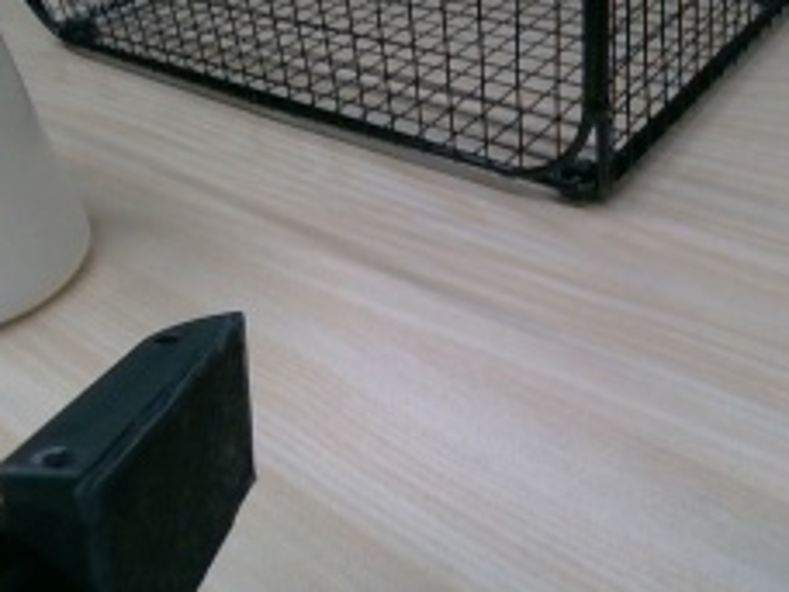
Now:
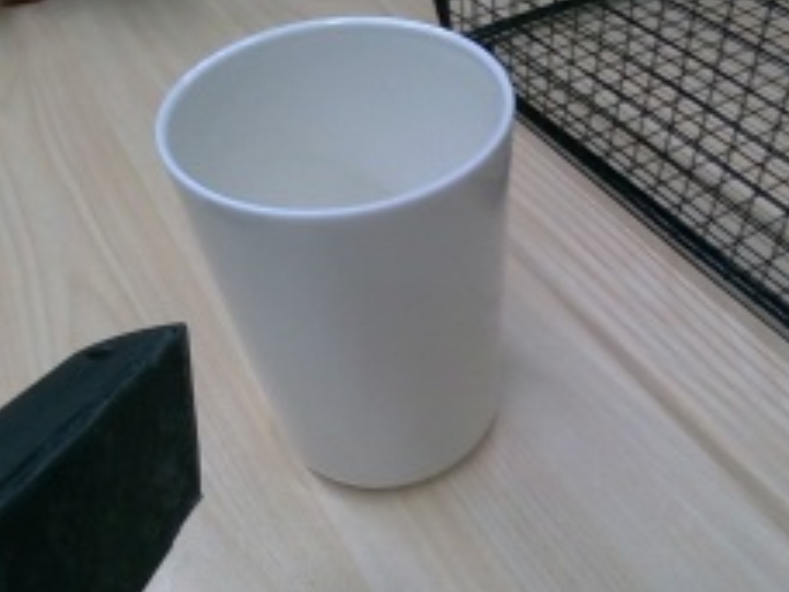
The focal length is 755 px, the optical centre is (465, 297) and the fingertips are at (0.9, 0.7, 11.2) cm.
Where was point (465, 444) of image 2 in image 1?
[60, 276]
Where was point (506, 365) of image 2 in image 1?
[102, 222]
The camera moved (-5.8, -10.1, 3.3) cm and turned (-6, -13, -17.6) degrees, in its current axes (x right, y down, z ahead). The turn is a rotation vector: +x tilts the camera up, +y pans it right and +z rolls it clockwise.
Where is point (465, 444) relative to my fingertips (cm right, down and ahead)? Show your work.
Match in image 1: (60, 276)
Lens distortion: small
With the camera's turn undone = (60, 276) rotated by (6, 13, 17.6) degrees = (287, 114)
Shift in y = 114 - 444 = -330 px
Pixels from centre = 114 - 297 = -183 px
Depth = (focal length * move down - pixels from centre * move ahead) / shift = (755 * (-10.1) - (-183) * 3.3) / (-330) = (-7625.5 - (-603.9)) / (-330) = -7021.6 / (-330) = 21.3 cm
Right of the camera = (x - centre x) * depth / focal length = (465 - 465) * 21.3 / 755 = 0.0 cm
Down from the camera = (y - centre y) * depth / focal length = (444 - 297) * 21.3 / 755 = 4.1 cm
From the fingertips = (right, down, depth) - fingertips = (0.0, 4.1, 21.3) - (0.9, 0.7, 11.2) = (-0.9, 3.4, 10.1) cm
Between the fingers? no
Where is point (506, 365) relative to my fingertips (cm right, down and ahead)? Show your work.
Match in image 1: (102, 222)
Lens distortion: small
With the camera's turn undone = (102, 222) rotated by (6, 13, 17.6) degrees = (336, 74)
Shift in y = 74 - 365 = -291 px
Pixels from centre = 74 - 297 = -223 px
Depth = (focal length * move down - pixels from centre * move ahead) / shift = (755 * (-10.1) - (-223) * 3.3) / (-291) = (-7625.5 - (-735.9)) / (-291) = -6889.6 / (-291) = 23.7 cm
Right of the camera = (x - centre x) * depth / focal length = (506 - 465) * 23.7 / 755 = 1.3 cm
Down from the camera = (y - centre y) * depth / focal length = (365 - 297) * 23.7 / 755 = 2.1 cm
From the fingertips = (right, down, depth) - fingertips = (1.3, 2.1, 23.7) - (0.9, 0.7, 11.2) = (0.4, 1.4, 12.5) cm
Between the fingers? no
